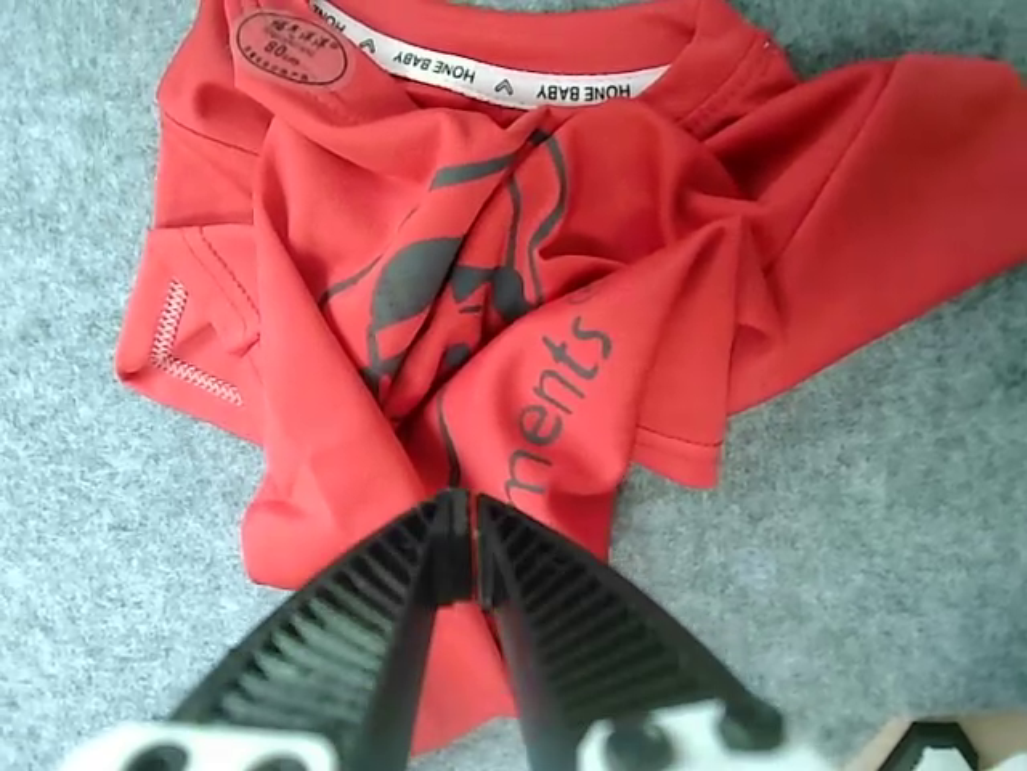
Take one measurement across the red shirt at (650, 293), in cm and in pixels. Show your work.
Real span ≈ 24.3 cm
Edge pixels: (133, 293), (957, 293)
Span in pixels = 957 − 133 = 824 px
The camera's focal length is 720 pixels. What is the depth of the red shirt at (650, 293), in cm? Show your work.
Depth = focal length × real span / span in pixels = 720 × 24.3 / 824 = 21.2 cm
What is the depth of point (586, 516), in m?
0.206
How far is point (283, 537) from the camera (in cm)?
20.7
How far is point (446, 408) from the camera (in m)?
0.208
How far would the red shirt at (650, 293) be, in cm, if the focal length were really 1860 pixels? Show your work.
Depth = focal length × real span / span in pixels = 1860 × 24.3 / 824 = 54.9 cm
